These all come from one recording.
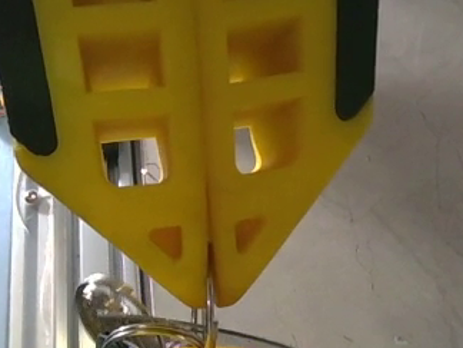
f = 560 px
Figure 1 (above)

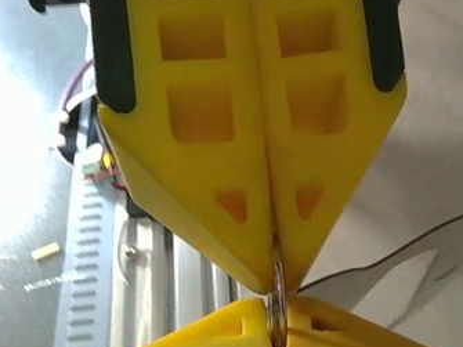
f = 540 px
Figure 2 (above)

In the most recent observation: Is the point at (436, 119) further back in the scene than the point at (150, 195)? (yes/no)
Yes
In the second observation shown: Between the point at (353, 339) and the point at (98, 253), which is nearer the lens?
point at (353, 339)
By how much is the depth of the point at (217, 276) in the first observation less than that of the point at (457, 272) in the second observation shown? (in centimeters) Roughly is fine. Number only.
33
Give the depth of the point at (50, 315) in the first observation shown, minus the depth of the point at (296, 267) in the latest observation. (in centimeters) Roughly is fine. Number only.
29
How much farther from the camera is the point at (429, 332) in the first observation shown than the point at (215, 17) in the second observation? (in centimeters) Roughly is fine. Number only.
30
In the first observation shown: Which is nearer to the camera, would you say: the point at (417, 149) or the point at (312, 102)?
point at (312, 102)
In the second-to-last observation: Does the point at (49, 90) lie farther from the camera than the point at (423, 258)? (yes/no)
No
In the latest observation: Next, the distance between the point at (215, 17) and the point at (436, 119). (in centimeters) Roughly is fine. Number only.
46
